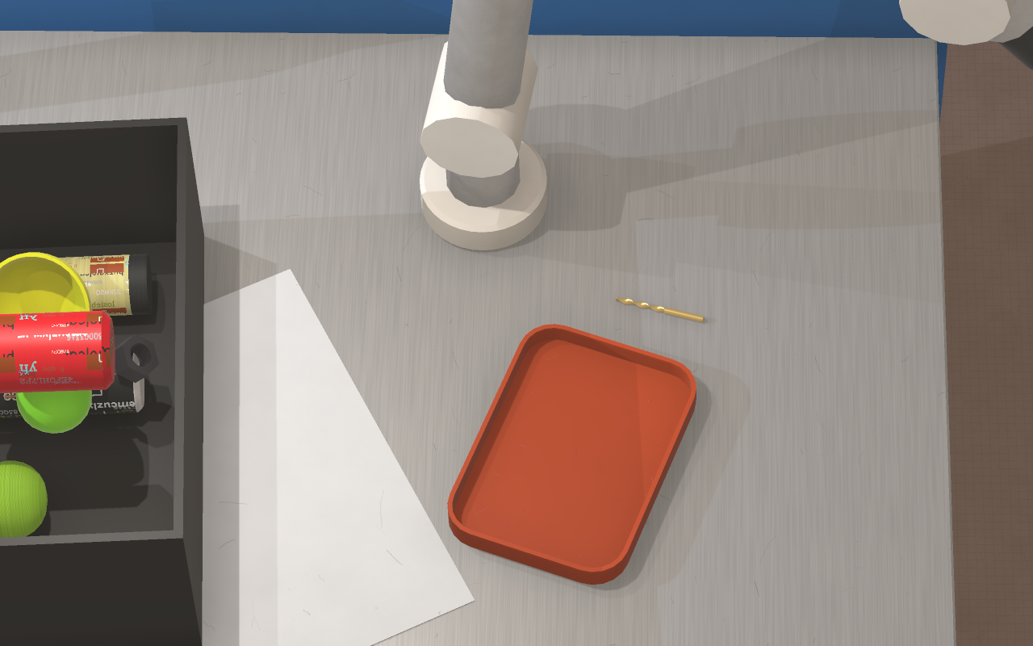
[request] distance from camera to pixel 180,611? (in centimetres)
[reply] 335 centimeters
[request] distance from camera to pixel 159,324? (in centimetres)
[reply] 357 centimeters
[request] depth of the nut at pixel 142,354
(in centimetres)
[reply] 349 centimeters
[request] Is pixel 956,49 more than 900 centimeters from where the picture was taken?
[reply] no
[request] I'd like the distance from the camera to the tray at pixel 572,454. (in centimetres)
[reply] 349 centimeters
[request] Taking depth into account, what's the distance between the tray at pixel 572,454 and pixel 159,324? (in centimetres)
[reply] 37 centimeters
